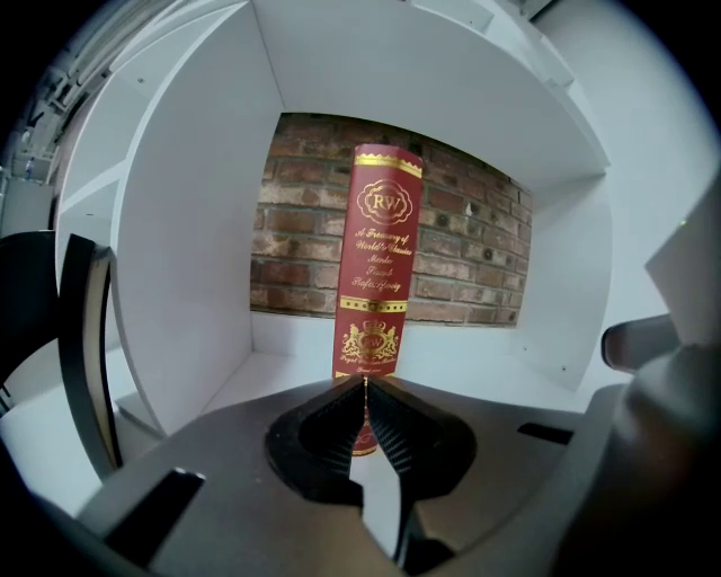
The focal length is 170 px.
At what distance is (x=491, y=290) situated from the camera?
0.450 meters

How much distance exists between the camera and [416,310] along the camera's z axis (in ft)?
1.382

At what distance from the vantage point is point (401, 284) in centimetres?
11.2

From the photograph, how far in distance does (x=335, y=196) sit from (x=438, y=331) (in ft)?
1.257

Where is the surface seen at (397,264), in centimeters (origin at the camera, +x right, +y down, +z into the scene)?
(2.3, -1.7, 11.0)

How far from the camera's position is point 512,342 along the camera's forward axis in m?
0.397

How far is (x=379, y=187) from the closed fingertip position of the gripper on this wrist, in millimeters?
123

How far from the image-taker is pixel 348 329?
0.374 ft

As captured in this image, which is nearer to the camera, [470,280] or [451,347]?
[451,347]

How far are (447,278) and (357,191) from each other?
39.0 cm

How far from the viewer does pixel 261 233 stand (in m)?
0.342

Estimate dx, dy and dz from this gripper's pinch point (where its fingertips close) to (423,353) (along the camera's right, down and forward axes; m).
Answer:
(0.128, 0.089, 0.246)

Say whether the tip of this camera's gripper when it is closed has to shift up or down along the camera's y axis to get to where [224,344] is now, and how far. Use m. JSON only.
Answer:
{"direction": "down", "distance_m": 0.028}

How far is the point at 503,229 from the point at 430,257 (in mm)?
286

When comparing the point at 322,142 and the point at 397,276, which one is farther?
the point at 322,142

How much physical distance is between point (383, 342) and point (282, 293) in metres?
0.323

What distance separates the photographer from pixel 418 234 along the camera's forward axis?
391 millimetres

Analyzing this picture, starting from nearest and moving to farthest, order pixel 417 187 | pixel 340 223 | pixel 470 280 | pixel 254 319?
1. pixel 417 187
2. pixel 254 319
3. pixel 340 223
4. pixel 470 280

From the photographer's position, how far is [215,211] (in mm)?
157

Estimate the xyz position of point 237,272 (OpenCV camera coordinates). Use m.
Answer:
(-0.197, -0.028, 0.233)

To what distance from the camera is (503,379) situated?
0.948ft

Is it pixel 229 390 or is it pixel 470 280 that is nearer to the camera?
pixel 229 390

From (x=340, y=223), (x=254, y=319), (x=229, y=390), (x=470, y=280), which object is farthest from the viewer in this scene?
(x=470, y=280)

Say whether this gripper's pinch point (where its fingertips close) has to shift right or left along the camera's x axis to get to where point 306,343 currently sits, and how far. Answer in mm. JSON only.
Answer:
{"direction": "left", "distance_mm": 116}

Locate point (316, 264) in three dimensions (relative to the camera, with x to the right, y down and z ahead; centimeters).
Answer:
(-10.3, -5.7, 36.9)

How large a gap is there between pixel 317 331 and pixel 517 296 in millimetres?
652

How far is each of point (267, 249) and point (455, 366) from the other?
0.503 m
